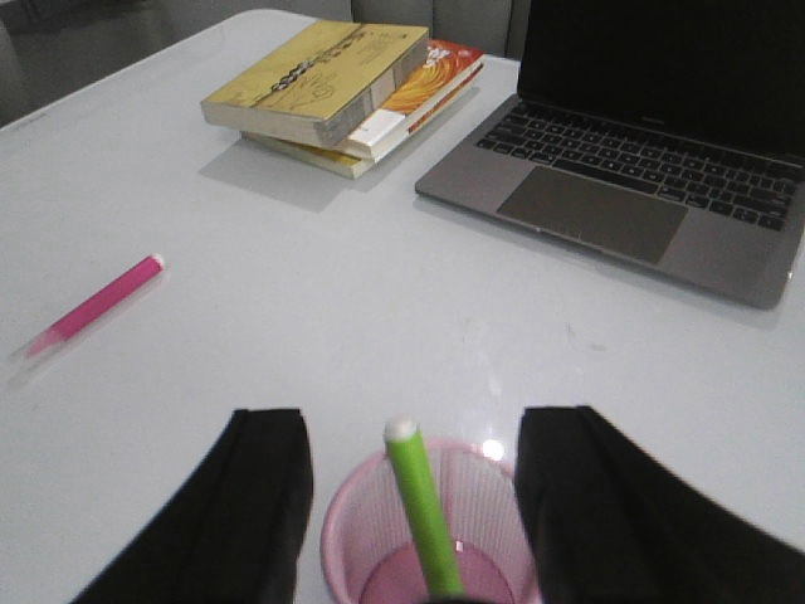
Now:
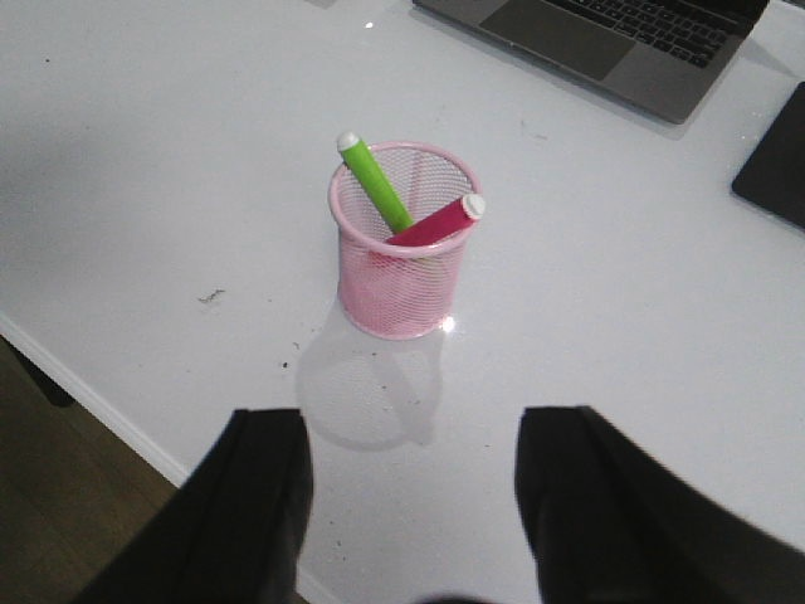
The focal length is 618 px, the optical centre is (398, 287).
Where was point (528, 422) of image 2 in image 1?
on the gripper
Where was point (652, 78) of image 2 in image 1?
[719, 252]
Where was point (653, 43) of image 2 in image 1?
[709, 206]
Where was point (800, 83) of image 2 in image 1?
out of view
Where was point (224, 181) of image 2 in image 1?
hidden
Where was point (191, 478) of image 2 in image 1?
on the gripper
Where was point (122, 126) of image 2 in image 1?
[78, 401]
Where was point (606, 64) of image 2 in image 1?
[658, 241]
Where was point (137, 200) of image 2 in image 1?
[86, 514]
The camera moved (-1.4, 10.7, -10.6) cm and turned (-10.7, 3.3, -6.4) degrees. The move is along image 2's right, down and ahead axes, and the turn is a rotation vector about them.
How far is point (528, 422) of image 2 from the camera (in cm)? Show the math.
In image 1: it moves with the camera, so can't triangulate
Depth by eye ≈ 10.8 cm
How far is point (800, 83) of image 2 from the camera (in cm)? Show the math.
In image 1: out of view, so can't triangulate
Depth by eye ≈ 61.9 cm
